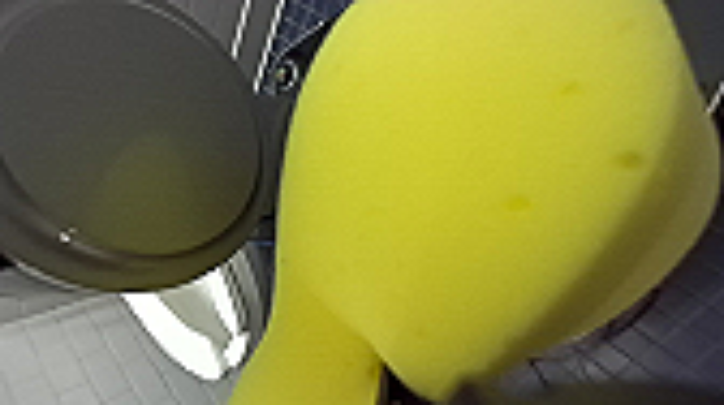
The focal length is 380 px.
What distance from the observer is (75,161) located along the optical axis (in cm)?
13.5

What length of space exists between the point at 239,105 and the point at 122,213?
84mm

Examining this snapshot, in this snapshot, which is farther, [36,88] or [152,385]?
[152,385]

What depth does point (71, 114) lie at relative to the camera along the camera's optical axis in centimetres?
13.6

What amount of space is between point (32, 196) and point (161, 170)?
0.140 ft

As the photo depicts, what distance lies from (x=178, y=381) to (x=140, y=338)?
197mm

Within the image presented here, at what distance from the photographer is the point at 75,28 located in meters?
0.138

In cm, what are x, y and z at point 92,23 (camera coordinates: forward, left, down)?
(14.2, 9.8, -6.9)

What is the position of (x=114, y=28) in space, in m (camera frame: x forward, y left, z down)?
(0.147, 0.093, -0.070)

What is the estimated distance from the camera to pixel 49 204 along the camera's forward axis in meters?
0.128

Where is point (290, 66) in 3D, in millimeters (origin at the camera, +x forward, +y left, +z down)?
(712, 115, -264)

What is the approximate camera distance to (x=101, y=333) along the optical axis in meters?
1.167

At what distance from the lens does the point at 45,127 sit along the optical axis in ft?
0.436

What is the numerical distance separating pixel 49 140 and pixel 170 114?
0.145ft

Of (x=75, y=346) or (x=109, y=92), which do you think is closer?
(x=109, y=92)

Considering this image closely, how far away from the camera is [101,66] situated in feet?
0.471

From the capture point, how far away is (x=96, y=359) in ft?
3.647

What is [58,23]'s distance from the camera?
135mm

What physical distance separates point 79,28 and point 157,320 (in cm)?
85.4

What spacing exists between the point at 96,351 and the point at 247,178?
1.266 m
